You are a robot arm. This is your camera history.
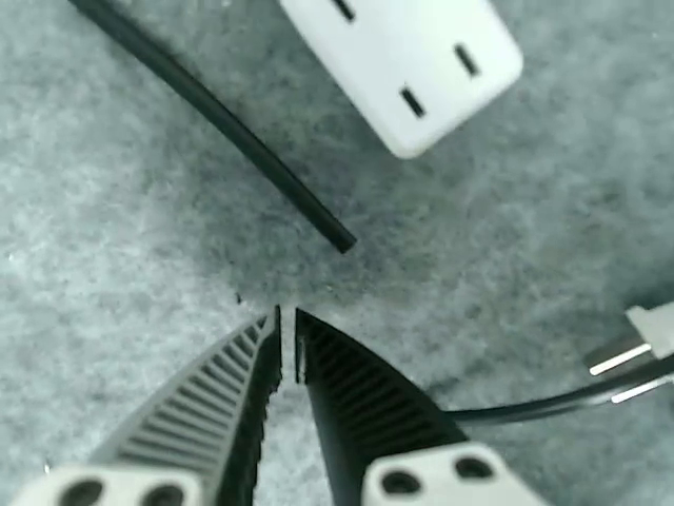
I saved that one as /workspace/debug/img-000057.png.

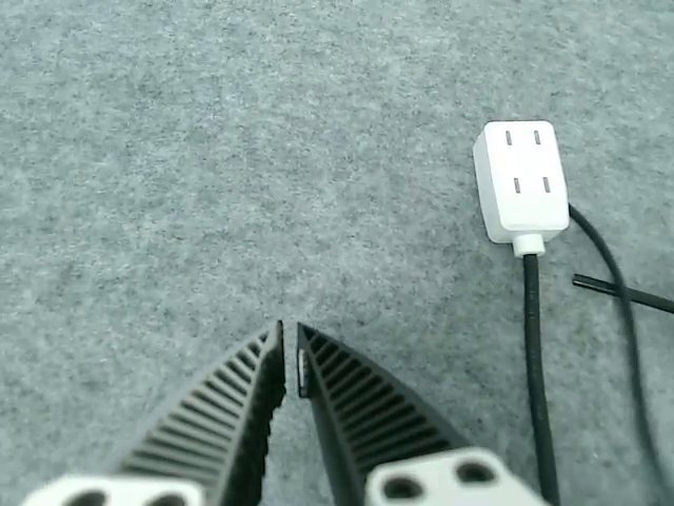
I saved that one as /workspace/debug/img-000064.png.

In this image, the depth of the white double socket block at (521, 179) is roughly 0.16 metres.
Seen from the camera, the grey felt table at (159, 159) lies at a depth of 0.17 metres.
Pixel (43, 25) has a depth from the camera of 0.19 metres.
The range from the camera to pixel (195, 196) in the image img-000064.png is 0.17 metres.
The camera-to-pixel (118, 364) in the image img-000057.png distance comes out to 0.15 metres.
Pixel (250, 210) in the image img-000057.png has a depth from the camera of 0.12 metres.
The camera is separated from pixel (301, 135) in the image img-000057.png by 0.12 metres.
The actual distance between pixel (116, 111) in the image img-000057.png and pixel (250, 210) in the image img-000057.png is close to 0.04 metres.
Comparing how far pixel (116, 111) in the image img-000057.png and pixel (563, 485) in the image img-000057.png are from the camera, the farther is pixel (563, 485) in the image img-000057.png.
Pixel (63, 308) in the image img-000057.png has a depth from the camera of 0.14 metres.
